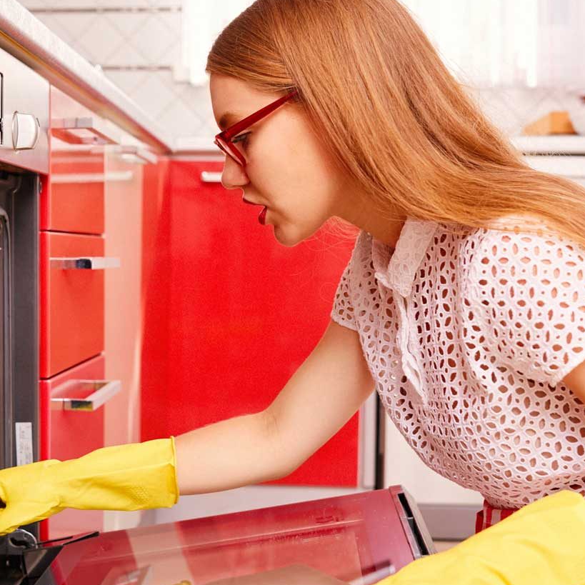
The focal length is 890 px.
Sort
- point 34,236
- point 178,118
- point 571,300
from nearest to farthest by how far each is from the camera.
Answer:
1. point 571,300
2. point 34,236
3. point 178,118

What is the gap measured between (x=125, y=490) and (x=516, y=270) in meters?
0.51

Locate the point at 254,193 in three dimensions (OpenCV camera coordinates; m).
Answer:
(-0.04, -0.11, 0.98)

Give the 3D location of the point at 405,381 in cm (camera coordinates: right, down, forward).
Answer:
(13, 11, 106)

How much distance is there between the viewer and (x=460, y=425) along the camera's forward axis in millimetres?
940

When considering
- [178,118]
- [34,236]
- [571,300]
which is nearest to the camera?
[571,300]

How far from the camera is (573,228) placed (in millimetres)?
826

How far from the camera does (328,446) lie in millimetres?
2175

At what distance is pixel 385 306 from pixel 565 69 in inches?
81.1

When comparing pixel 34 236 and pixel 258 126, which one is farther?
pixel 34 236

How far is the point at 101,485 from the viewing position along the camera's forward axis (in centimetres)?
100

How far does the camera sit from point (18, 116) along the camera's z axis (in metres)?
1.01

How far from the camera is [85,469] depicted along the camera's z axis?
100cm

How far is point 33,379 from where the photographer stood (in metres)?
1.17

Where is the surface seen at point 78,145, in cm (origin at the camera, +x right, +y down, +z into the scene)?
(-32, -22, 132)

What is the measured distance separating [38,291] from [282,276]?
1.05 metres

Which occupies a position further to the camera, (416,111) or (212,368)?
(212,368)

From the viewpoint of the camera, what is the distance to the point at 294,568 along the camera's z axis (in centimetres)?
80

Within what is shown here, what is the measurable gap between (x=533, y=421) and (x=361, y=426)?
4.26ft

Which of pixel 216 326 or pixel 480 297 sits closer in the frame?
pixel 480 297

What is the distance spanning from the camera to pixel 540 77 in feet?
9.38

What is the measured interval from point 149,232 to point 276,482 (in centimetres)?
70

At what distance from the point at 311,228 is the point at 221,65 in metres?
0.20
